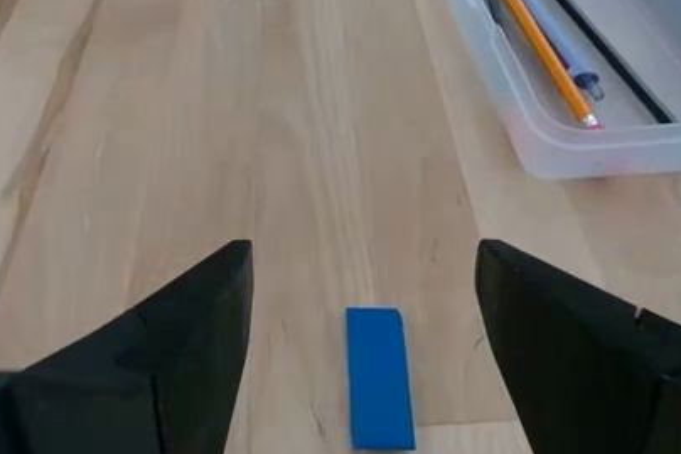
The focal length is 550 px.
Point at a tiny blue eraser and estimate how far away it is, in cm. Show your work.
Pixel: (378, 377)
Endpoints: (349, 380), (408, 377)
Apparent size = √((408 - 349)² + (380 - 377)²) = 59 px
Physical size ≈ 2.0 cm
Distance from the camera = focal length · physical size / apparent size = 550 · 2.0 / 59 = 18.6 cm
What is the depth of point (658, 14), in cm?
33.0
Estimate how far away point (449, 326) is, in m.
0.20
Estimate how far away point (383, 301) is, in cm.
20.8
